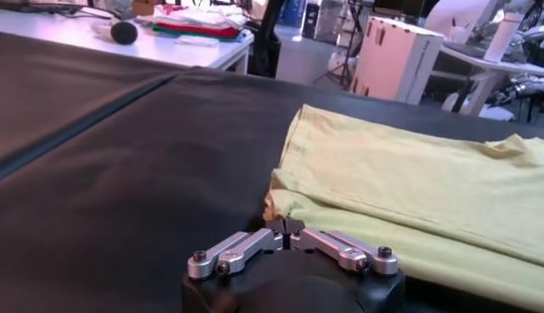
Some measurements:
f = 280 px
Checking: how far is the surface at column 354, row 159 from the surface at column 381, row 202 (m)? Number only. 0.073
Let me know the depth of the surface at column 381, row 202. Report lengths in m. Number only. 0.285
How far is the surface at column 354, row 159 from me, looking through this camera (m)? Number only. 0.343
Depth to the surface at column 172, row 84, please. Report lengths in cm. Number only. 52.0
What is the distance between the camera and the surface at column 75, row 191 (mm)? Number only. 258
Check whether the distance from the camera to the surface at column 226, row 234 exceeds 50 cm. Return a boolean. False
